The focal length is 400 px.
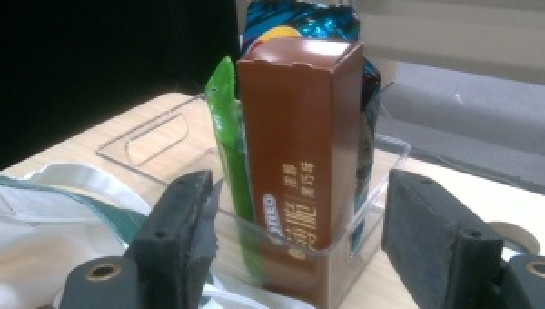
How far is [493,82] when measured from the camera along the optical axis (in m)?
2.114

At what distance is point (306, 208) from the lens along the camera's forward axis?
23.7cm

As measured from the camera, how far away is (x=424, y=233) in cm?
8.3

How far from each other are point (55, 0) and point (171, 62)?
452 millimetres

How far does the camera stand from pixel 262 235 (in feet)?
0.879

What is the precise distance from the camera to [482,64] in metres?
1.391

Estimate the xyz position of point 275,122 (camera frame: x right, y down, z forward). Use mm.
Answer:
(1, -17, 216)

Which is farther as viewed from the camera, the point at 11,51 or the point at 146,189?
the point at 11,51

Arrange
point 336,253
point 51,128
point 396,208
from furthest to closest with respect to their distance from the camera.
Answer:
point 51,128 → point 336,253 → point 396,208

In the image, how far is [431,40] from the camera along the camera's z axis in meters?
1.456

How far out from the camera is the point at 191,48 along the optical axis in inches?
60.74

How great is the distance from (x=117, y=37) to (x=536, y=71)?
1408 mm

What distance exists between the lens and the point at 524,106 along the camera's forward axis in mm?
1871

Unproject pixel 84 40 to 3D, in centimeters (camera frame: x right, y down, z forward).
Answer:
(-61.9, -37.3, 130.3)

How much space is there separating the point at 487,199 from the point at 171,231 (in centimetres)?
39.9

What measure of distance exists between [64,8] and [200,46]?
0.483 meters

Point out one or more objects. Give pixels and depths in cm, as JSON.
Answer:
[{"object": "brown box", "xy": [302, 168], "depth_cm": 22.3}, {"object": "green packet", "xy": [229, 146], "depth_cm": 25.2}]

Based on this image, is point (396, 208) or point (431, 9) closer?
point (396, 208)
